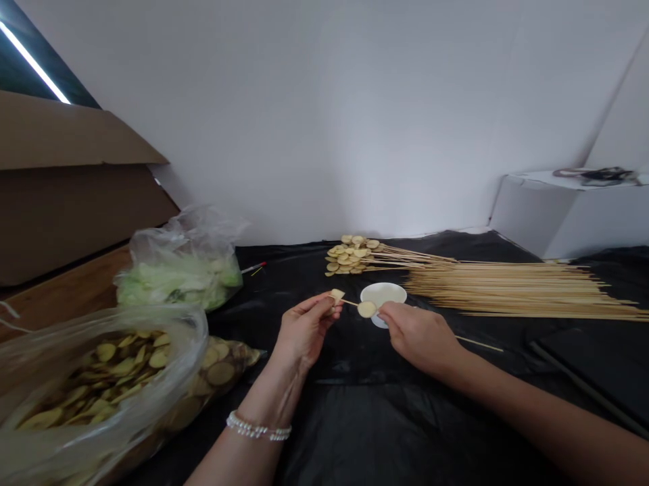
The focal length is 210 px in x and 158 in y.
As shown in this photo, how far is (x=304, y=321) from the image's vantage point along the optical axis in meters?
0.27

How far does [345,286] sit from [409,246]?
0.26 metres

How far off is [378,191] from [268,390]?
2.178 ft

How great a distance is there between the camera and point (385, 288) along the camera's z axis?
35.2cm

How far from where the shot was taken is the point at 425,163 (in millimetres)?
629

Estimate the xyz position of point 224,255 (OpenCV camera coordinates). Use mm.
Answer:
(-209, 36, 481)

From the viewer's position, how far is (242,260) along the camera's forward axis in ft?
2.29

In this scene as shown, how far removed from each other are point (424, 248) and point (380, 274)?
179mm

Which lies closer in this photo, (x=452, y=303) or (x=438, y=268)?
(x=452, y=303)

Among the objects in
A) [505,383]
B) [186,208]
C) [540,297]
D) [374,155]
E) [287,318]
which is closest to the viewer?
[505,383]

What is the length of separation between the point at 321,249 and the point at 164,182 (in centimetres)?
48.9

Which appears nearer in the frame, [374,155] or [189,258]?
[189,258]

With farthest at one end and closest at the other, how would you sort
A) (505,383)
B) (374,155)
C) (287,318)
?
(374,155), (287,318), (505,383)

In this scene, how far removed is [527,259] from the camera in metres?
0.45

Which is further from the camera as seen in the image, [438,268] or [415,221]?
[415,221]

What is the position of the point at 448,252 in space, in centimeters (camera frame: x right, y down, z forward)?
(32.9, 3.5, 51.8)

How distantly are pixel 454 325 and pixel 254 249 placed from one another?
2.138 ft

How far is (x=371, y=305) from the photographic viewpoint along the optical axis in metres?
0.30

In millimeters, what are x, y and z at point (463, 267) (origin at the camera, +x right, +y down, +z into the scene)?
(317, 76, 441)

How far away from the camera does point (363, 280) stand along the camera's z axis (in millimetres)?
491

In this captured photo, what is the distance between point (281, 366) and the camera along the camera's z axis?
0.782 ft

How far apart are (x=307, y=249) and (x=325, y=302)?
0.43 m

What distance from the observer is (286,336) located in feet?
0.87
